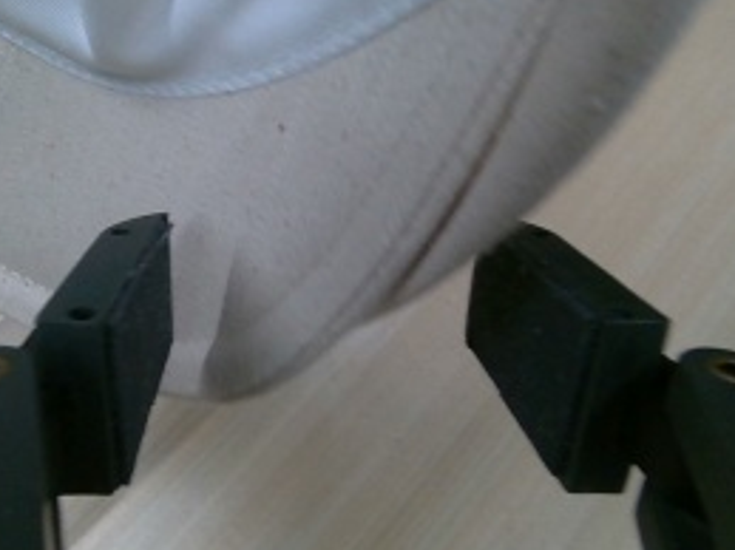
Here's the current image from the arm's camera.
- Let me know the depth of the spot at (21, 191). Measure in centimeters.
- The distance from the camera to the spot at (21, 191) is 14.8 cm.
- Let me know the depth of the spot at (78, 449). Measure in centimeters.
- The distance from the camera to the spot at (78, 449) is 7.7 cm.
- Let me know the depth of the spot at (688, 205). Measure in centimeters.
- The distance from the camera to the spot at (688, 205) is 26.1 cm.
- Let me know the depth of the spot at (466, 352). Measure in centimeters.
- The distance from the camera to the spot at (466, 352) is 22.7 cm.
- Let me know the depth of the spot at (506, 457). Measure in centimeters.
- The distance from the camera to the spot at (506, 457) is 20.8 cm.
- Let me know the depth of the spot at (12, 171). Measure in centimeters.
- The distance from the camera to the spot at (12, 171) is 14.7 cm.
